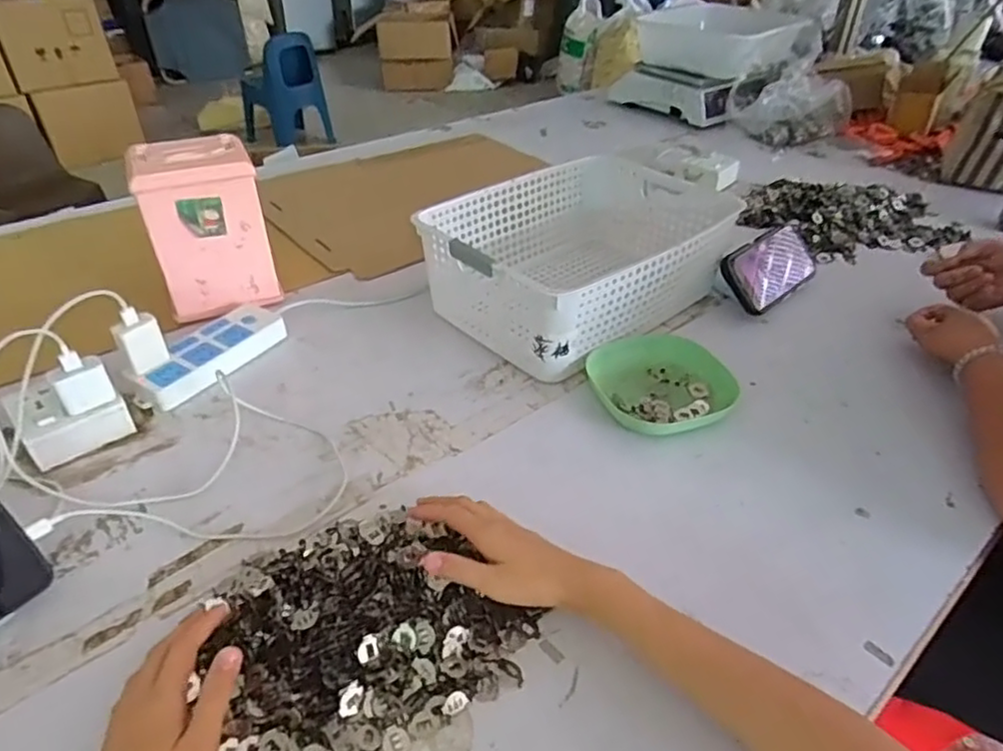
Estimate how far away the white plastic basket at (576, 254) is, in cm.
79.6
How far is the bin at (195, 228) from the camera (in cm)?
77.1
